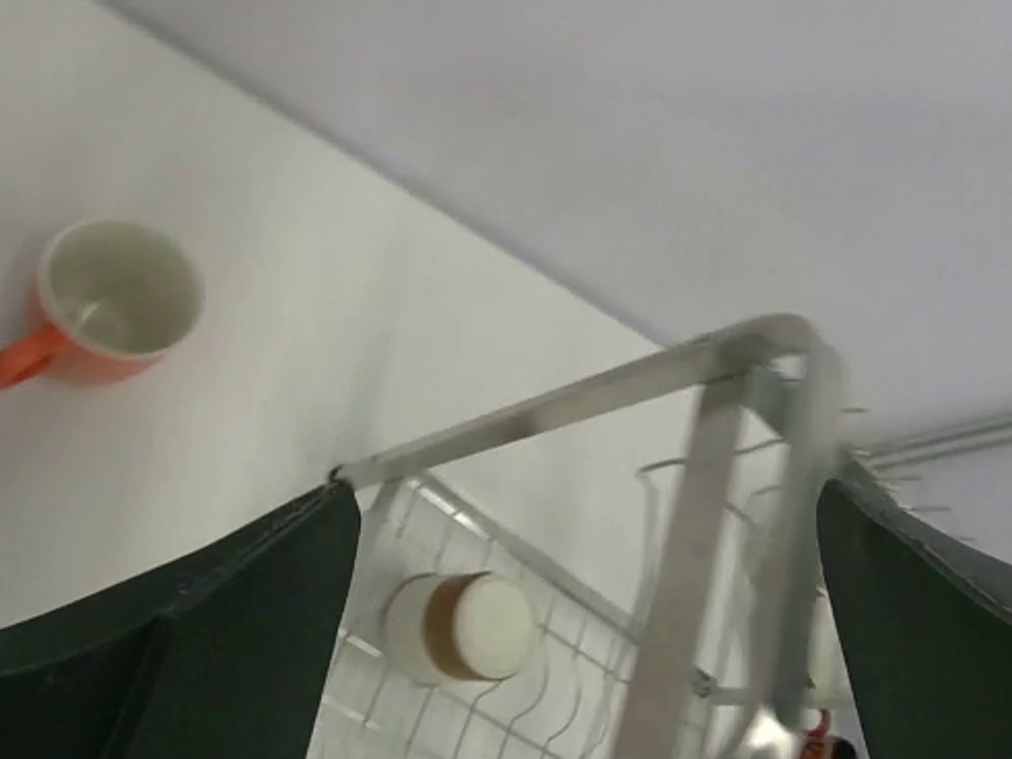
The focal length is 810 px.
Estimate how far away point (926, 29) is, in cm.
53.1
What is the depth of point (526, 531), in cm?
71.9
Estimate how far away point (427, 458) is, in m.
0.52
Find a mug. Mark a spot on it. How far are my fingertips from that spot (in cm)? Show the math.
Where the fingertips would meet: pixel (584, 503), depth ≈ 14.9 cm
Mug: pixel (118, 293), depth ≈ 49.0 cm
Forward = object depth - fingertip depth = 49.0 - 14.9 = 34.1 cm
Right of the fingertips ≈ -28.4 cm
Down from the fingertips ≈ -8.4 cm
Straight-line distance = sqrt(forward^2 + right^2 + down^2) = sqrt(34.1^2 + (-28.4)^2 + (-8.4)^2) = 45.2 cm
